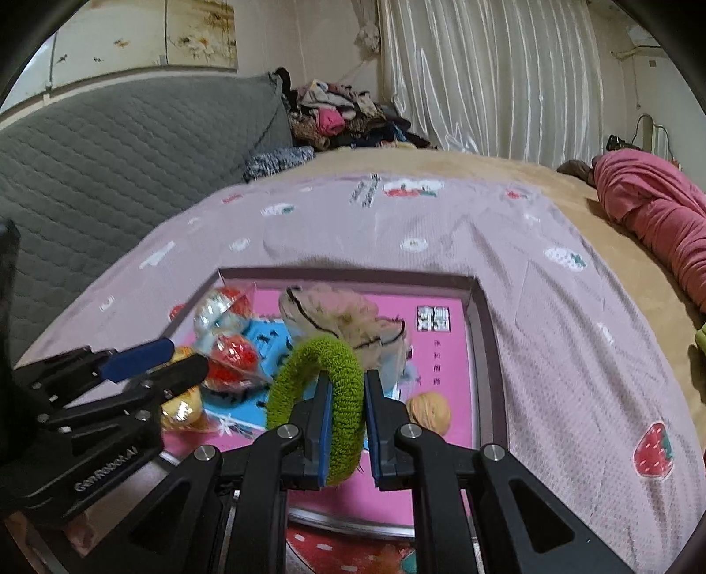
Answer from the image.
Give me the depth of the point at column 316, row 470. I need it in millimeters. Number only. 63
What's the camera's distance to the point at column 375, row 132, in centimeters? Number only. 146.1
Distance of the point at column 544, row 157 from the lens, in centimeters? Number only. 173.2
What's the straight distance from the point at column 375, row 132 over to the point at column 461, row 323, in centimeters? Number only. 166.8
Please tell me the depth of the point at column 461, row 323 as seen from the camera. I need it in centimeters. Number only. 23.9
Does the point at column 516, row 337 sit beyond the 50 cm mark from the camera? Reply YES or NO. NO.
